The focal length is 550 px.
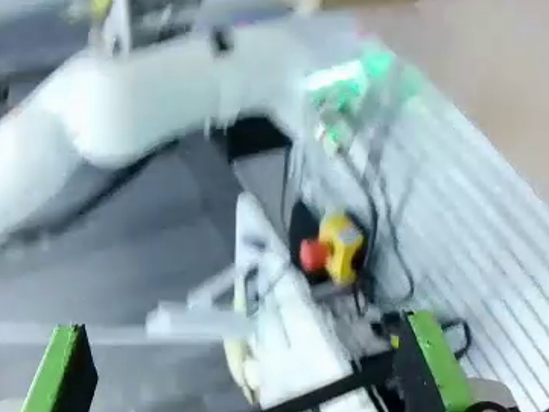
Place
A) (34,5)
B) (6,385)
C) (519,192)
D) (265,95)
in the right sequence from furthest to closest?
(34,5) > (6,385) > (265,95) > (519,192)

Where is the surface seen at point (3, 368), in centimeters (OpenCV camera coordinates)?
(-158.4, 98.7, 292.5)

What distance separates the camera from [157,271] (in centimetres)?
371.1

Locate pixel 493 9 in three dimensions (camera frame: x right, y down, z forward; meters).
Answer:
(0.141, -0.122, 0.318)

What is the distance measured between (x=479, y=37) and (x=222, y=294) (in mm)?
964

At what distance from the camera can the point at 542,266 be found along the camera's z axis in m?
0.52

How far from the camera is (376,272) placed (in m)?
0.85

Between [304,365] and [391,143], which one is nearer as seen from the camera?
[391,143]

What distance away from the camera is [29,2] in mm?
4502

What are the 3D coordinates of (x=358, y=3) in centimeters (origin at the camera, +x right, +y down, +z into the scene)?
(6.0, -13.9, 36.4)

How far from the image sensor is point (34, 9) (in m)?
4.68

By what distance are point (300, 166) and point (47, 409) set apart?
0.93m

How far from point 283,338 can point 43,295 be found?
283.4 centimetres

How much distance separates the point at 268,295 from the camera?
1.02m

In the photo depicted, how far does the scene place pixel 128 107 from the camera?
1.964ft

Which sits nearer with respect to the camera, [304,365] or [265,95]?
[265,95]

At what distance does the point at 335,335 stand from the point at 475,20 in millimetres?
602

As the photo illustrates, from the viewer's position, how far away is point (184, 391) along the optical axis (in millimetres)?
3300

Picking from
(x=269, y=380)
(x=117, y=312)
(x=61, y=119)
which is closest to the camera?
(x=61, y=119)

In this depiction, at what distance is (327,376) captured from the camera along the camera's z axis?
2.820ft

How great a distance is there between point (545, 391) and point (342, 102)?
0.44m

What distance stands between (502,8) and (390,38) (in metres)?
0.13

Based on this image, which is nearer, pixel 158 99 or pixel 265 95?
pixel 158 99
